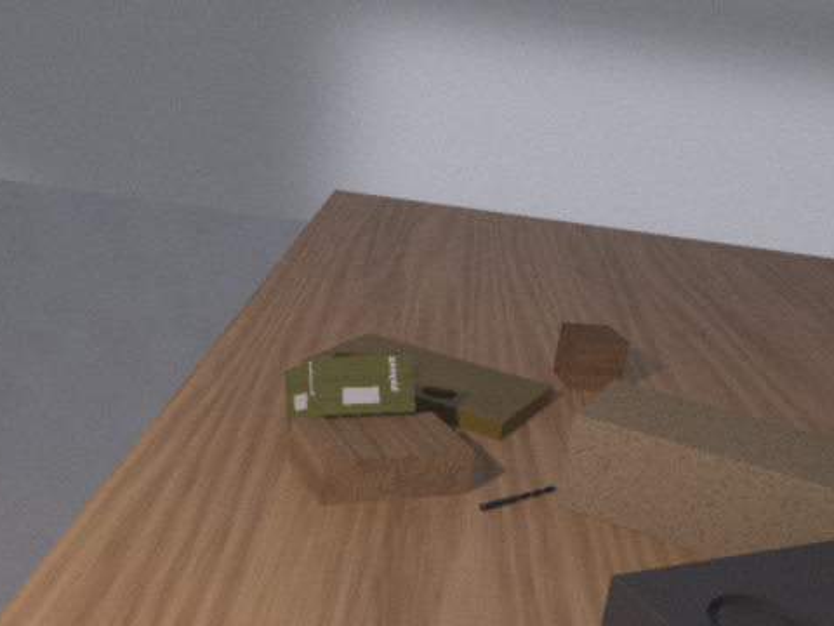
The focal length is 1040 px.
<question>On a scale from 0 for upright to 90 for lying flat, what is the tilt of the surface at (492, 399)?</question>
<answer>90°.</answer>
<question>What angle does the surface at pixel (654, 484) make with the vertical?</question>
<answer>0°.</answer>
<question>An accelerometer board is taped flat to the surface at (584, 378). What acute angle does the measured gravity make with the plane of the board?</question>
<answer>0°.</answer>
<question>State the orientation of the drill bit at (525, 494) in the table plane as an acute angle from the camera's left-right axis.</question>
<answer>39°.</answer>
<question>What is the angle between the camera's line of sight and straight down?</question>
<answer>74°.</answer>
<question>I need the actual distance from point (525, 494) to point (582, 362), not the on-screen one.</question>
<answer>8.7 in.</answer>
